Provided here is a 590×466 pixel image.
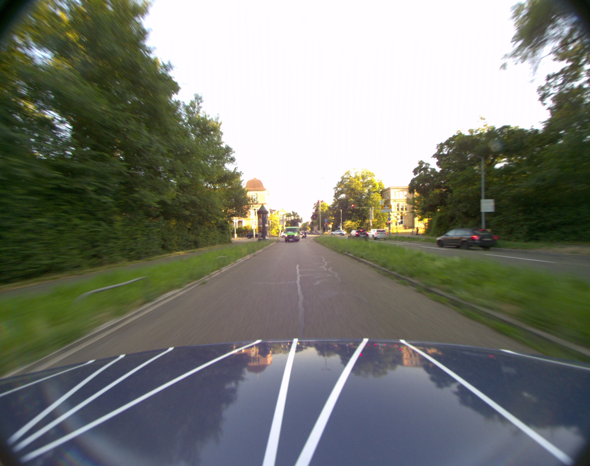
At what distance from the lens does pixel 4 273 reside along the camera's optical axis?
5784 millimetres

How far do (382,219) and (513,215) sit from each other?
48.9 metres

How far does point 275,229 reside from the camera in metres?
73.4

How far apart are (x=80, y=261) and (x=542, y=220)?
1149 inches

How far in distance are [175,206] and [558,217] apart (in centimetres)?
2778

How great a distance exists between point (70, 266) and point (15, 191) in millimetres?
2703

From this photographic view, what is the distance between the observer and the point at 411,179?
1065 inches

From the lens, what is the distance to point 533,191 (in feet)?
49.6

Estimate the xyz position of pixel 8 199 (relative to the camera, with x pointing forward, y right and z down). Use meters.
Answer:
(5.69, -7.92, -0.98)

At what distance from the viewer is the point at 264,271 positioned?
8.89 meters

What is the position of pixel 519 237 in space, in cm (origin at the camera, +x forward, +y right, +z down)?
(1728, 1862, 20)

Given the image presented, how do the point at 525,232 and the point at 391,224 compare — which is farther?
the point at 391,224

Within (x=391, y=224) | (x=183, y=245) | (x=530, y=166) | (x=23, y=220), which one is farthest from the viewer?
(x=391, y=224)

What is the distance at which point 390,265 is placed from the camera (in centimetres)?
798

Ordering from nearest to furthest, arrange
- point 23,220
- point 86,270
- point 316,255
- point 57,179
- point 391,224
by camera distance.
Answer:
point 23,220 → point 57,179 → point 86,270 → point 316,255 → point 391,224

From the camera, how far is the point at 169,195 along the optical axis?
1113cm

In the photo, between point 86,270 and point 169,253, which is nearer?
point 86,270

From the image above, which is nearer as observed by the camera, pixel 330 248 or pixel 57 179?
pixel 57 179

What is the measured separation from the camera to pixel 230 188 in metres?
26.6

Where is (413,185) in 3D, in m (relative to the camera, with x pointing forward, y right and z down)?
(26.40, 14.97, -6.40)

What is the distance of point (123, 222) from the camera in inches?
393

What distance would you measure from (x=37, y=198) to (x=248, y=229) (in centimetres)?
5712

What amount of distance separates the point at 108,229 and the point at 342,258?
1161cm
